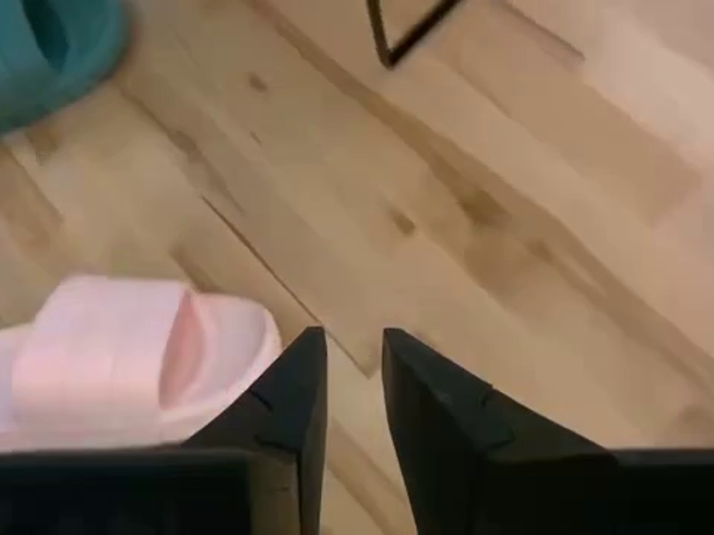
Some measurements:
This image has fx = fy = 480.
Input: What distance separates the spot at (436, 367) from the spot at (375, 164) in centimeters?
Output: 24.4cm
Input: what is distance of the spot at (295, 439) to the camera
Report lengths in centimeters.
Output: 6.1cm
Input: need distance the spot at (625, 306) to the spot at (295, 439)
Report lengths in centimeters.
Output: 26.9cm
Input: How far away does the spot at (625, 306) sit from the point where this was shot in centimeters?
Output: 28.0cm
